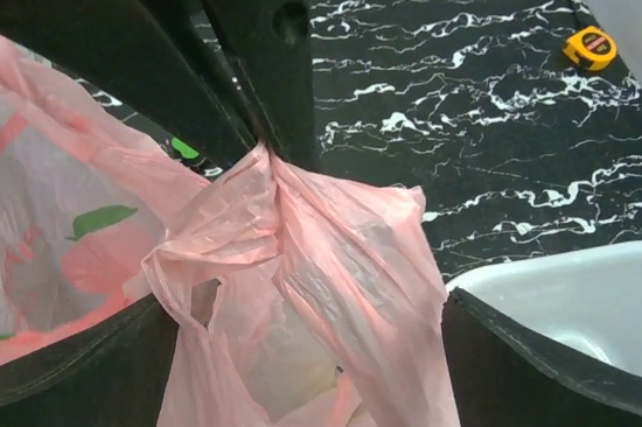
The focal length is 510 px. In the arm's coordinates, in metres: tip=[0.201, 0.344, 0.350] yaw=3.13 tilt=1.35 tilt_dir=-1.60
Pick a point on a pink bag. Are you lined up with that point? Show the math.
Pink bag: at (287, 240)
Going straight down, the gripper lands at: (308, 298)
Offset right in the image ~ -0.007 m
Offset up in the image ~ 0.006 m
Image right, in the arm's axes = (cos(yaw), sin(yaw)) = (cos(3.13), sin(3.13)) = (-1.000, 0.012)
Image up, in the arm's axes = (-sin(yaw), cos(yaw)) = (-0.012, -1.000)
Move = offset right * image right + offset up * image up = -0.007 * (-1.000, 0.012) + 0.006 * (-0.012, -1.000) = (0.007, -0.006) m
Goal = tip + move = (0.201, 0.344) + (0.007, -0.006) = (0.208, 0.338) m
Distance to move = sqrt(0.007**2 + (-0.006)**2) = 0.009 m
Lined up (within 0.02 m)? 0.009 < 0.02, so yes
